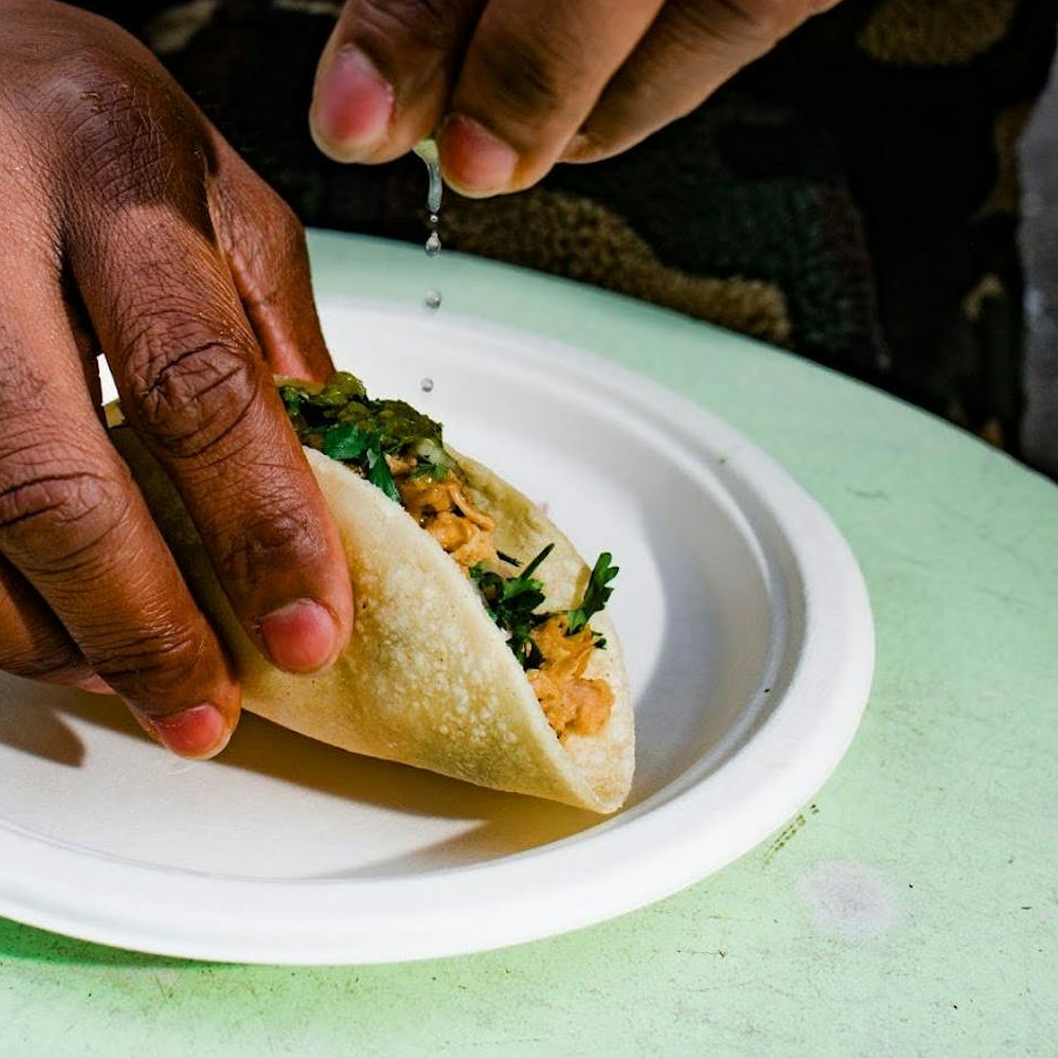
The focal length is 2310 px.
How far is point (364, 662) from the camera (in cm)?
42.1
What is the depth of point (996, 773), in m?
0.406
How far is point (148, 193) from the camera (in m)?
0.412
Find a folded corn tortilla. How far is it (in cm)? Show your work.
Location: (423, 646)
Endpoints: (117, 445), (633, 766)
Size in pixels = √((633 - 117)² + (766 - 445)²) = 608 px
Real size ≈ 11.0 cm
Distance = focal length × real size / size in pixels = 2310 × 11.0 / 608 = 41.8 cm
